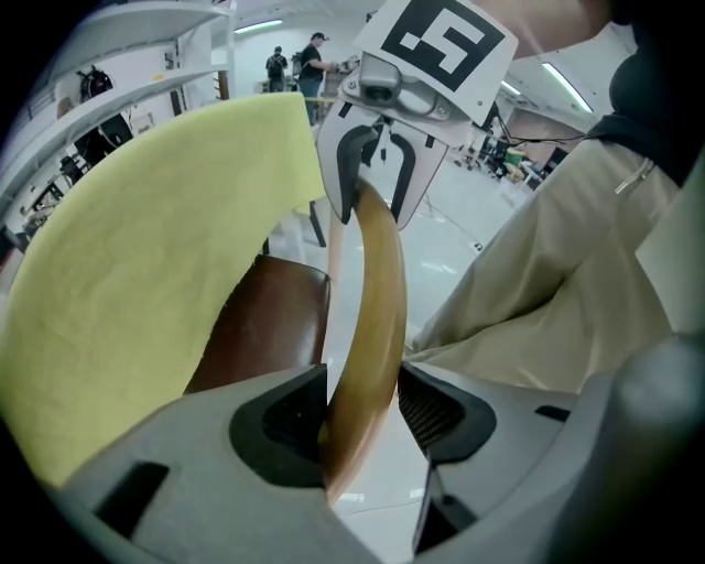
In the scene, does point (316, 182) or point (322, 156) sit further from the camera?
point (316, 182)

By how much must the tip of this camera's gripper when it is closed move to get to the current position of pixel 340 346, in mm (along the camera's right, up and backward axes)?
(-91, -252, -647)

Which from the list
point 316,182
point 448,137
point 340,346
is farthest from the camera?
point 340,346

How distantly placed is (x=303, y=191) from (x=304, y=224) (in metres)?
0.733

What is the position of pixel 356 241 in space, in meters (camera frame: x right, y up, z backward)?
(-0.015, 0.271, -1.104)

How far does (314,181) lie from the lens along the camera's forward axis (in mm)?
472

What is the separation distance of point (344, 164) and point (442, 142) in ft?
0.287

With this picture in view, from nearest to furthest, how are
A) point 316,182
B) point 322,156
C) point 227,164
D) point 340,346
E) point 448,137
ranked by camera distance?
point 448,137 → point 322,156 → point 227,164 → point 316,182 → point 340,346

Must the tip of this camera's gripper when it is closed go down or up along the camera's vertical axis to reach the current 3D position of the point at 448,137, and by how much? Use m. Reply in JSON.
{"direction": "up", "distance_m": 0.169}

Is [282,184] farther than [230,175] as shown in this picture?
Yes

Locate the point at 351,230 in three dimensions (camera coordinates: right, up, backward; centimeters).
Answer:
(-4.7, 36.3, -115.0)

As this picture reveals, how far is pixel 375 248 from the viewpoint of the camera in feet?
0.433

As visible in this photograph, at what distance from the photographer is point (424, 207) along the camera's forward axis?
4.945 feet

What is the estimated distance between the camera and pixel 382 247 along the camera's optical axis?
0.130m

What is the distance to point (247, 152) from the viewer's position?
18.9cm

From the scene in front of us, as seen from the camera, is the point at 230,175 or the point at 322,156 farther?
the point at 230,175

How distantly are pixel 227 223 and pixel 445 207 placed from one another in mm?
1934

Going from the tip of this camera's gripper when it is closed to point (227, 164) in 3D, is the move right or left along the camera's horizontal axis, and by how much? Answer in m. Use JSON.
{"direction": "left", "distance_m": 0.188}

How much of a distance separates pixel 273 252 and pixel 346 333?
2.054 ft

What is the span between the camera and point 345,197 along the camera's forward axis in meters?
0.150

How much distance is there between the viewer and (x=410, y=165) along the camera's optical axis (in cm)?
12.4

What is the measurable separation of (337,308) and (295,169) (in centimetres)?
65.0

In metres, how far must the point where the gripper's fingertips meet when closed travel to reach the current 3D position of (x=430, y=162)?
0.163

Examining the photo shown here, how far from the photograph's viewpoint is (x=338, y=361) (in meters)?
0.722

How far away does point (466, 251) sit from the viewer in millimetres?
1287

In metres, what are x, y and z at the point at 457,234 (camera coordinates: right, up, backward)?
(0.920, 0.447, -1.392)

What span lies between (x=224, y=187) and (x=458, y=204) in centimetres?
221.7
